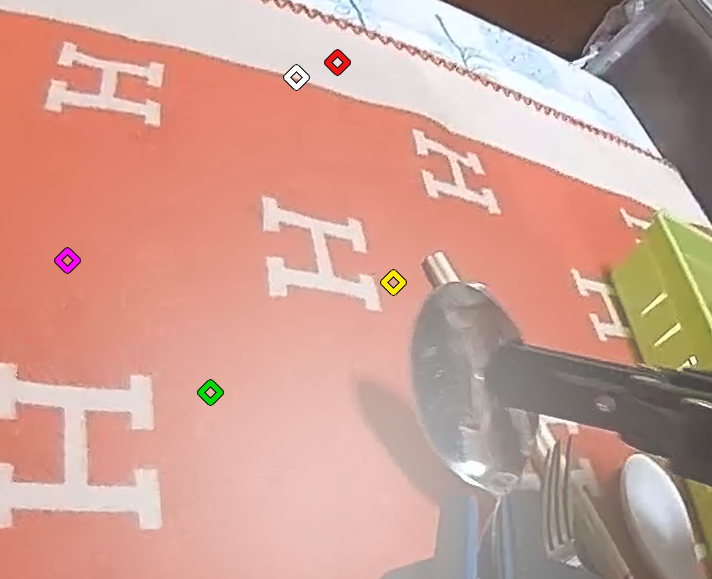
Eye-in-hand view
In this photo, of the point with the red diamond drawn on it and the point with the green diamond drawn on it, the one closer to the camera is the point with the green diamond drawn on it.
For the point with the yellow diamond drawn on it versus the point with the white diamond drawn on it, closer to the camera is the point with the yellow diamond drawn on it.
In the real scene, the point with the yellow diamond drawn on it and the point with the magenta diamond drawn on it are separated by 12.4 centimetres, point to point.
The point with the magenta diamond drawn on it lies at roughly 19.4 centimetres from the camera.
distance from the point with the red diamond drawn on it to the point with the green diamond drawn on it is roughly 21.2 centimetres
